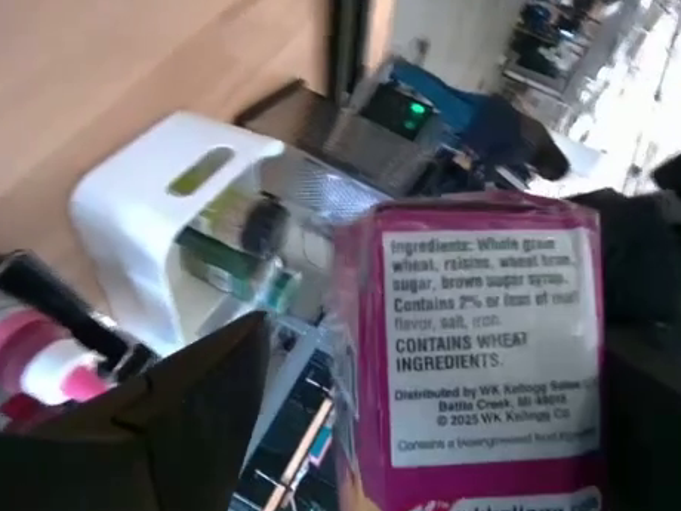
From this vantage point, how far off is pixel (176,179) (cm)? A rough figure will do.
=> 32 cm
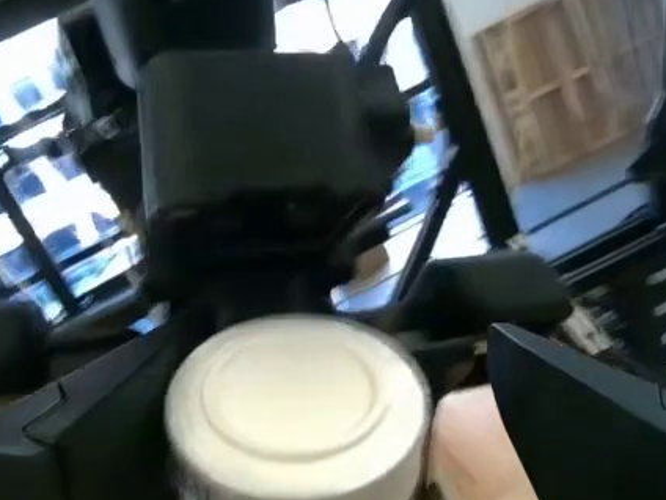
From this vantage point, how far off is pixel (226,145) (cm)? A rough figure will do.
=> 10 cm
